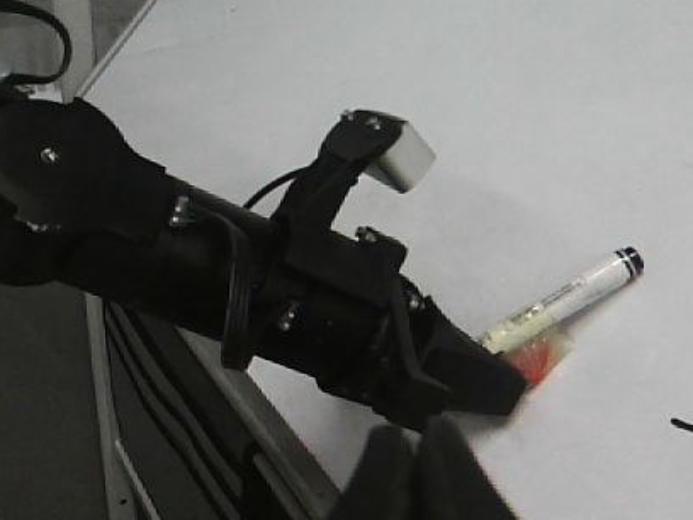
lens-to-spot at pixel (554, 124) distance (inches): 18
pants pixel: no pants in view
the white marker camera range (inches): 16
